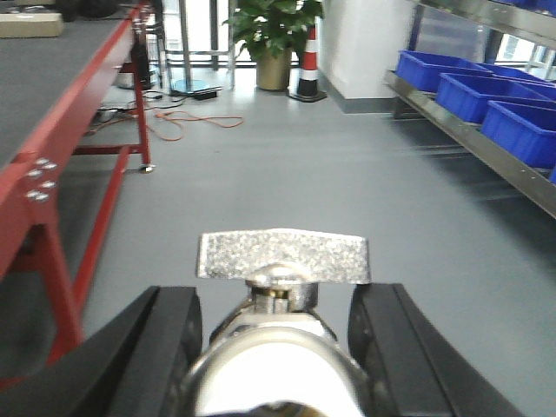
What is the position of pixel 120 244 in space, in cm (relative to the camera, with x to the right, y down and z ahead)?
(-59.5, 23.1, 174.9)

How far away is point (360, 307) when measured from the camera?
0.106m

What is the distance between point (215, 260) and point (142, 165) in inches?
91.30

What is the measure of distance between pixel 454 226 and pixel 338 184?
0.620 metres

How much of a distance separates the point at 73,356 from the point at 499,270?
2.013 metres

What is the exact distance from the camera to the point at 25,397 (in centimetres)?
7.2

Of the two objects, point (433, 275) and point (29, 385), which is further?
point (433, 275)

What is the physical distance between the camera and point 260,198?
7.159 feet

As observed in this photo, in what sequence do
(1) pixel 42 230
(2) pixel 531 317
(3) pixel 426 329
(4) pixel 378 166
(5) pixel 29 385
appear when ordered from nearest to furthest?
(5) pixel 29 385 < (3) pixel 426 329 < (1) pixel 42 230 < (2) pixel 531 317 < (4) pixel 378 166

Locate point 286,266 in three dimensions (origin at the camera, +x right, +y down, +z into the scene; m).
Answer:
(0.005, 0.020, 0.109)

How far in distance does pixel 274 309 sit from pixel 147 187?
84.77 inches

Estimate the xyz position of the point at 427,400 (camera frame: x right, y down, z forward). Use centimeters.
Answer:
(2.8, 3.7, 7.5)

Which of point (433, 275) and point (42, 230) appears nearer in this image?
point (42, 230)

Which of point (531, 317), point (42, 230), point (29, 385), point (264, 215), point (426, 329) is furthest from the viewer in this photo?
point (264, 215)

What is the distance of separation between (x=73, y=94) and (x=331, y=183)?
1.620 m

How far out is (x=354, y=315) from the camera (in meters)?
0.110

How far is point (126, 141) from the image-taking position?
2.599 m

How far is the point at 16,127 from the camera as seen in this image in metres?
0.825

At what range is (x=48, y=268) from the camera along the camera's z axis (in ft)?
3.118

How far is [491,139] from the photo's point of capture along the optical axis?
6.809ft

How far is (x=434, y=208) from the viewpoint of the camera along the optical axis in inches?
85.10

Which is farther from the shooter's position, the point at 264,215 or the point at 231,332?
the point at 264,215

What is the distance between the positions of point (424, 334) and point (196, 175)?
2.269m
